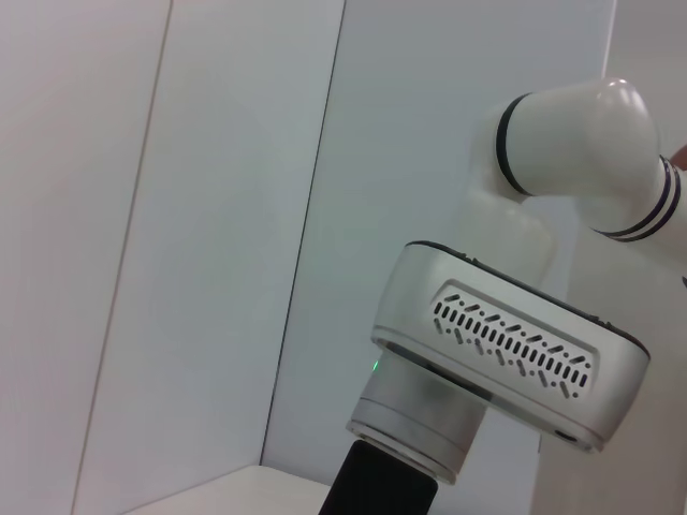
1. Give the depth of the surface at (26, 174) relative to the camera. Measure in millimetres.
About 495 millimetres from the camera.
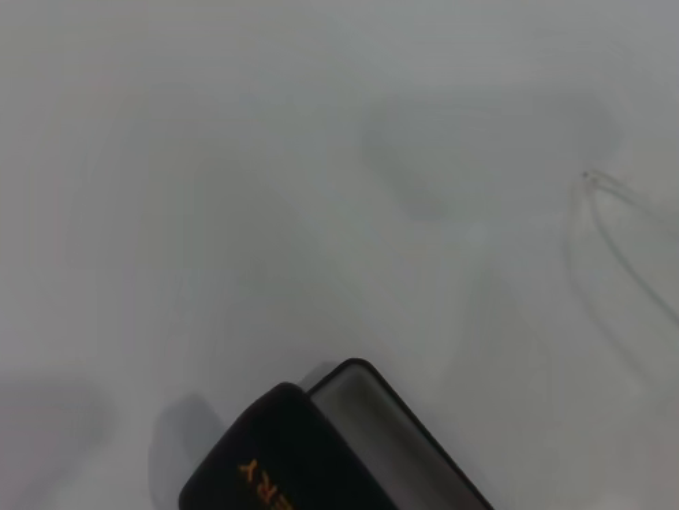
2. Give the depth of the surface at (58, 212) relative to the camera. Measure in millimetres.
About 293 millimetres from the camera.
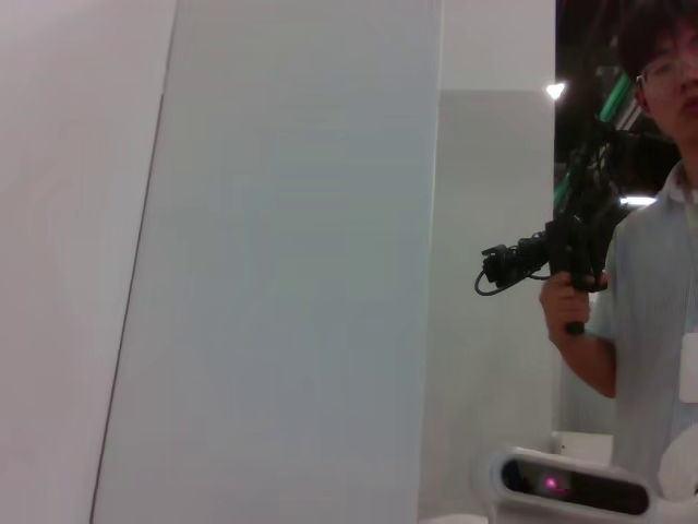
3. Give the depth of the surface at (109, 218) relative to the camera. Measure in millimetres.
About 798 millimetres from the camera.
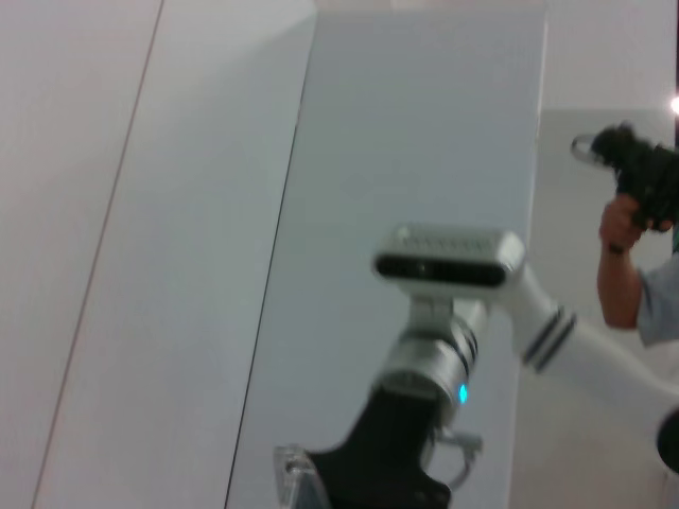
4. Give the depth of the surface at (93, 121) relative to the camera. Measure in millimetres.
About 612 millimetres from the camera.
